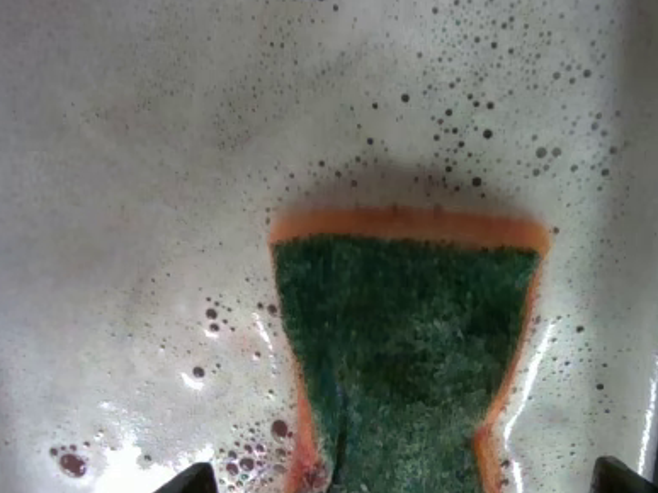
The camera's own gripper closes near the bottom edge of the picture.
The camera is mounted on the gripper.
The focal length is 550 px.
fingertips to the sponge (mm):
right by 0, up by 28 and forward by 27
